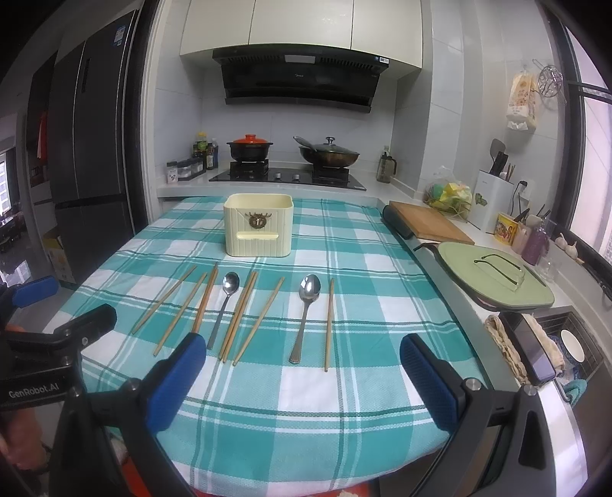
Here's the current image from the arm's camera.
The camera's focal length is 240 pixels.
The depth of the spice jar labels at (x=172, y=172) is 93.7 centimetres.
In the comparison between the point at (x=357, y=245) and the point at (x=450, y=202), the closer to the camera is the point at (x=357, y=245).
The straight-line distance between the point at (x=450, y=202) and the spice jar labels at (x=172, y=172) is 126.3 centimetres.
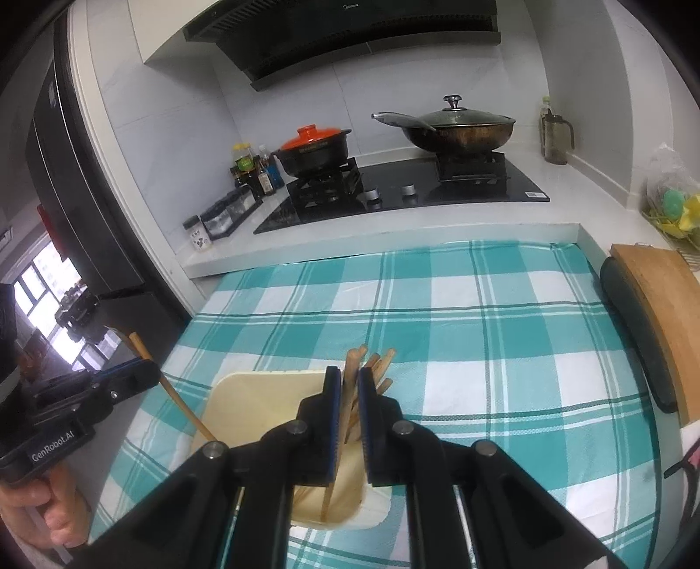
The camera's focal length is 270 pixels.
The depth of the point at (x=402, y=502) is 21.3 centimetres.
In the comparison between the point at (x=180, y=109) and the point at (x=400, y=119), the closer to the camera is the point at (x=400, y=119).
The straight-line distance between the point at (x=504, y=97) and the point at (x=551, y=159) is 27.1 centimetres.
